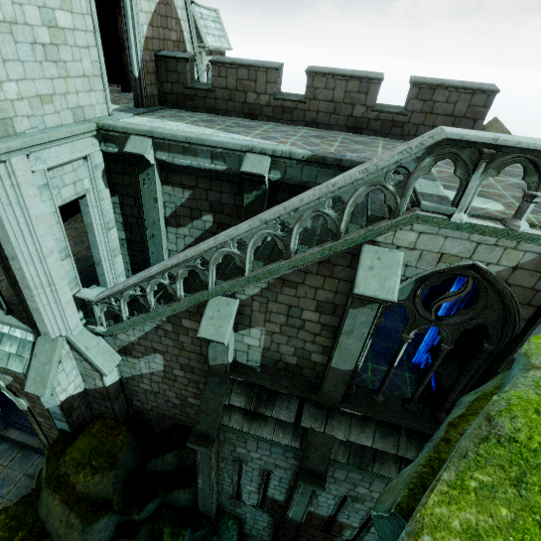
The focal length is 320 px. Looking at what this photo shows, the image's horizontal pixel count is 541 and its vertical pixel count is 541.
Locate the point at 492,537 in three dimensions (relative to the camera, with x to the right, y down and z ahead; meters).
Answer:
(1.49, 1.80, 2.17)

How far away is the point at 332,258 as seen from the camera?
6634mm

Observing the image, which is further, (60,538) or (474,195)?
(60,538)

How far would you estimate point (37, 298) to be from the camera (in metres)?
8.12

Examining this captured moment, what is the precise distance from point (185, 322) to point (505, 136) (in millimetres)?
7727

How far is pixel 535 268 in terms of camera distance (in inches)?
222

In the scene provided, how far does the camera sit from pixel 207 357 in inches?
338

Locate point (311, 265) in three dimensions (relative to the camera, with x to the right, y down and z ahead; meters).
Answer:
(0.85, -0.10, 6.84)

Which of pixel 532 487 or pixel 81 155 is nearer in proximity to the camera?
pixel 532 487

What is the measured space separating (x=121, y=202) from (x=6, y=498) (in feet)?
41.0

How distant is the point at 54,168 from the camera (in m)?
7.80

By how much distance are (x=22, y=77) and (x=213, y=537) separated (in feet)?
51.8

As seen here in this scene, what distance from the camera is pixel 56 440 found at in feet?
33.3

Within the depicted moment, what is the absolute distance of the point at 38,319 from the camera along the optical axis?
28.1 feet

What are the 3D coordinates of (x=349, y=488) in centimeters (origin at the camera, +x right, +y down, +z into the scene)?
(232, 647, 934)

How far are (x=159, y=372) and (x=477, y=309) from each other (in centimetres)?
909

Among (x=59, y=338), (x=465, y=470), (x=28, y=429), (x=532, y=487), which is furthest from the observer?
(x=28, y=429)

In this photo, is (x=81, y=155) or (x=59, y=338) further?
(x=59, y=338)

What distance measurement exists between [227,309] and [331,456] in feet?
15.7

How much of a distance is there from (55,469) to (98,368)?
344cm

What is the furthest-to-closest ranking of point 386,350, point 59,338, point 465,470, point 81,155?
point 386,350, point 59,338, point 81,155, point 465,470

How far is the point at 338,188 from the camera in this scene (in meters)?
5.63

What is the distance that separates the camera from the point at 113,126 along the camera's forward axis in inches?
333
